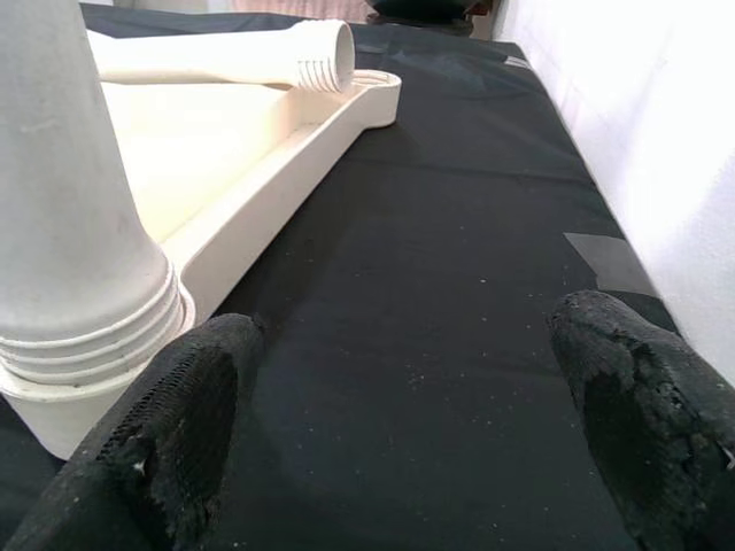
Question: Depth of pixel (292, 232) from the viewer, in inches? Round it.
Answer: 11

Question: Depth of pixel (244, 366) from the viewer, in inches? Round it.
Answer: 3

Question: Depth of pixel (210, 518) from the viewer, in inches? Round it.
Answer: 3

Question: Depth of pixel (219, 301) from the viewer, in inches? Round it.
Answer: 9

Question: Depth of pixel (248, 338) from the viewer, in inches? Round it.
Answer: 4

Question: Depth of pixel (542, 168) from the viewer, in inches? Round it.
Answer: 15

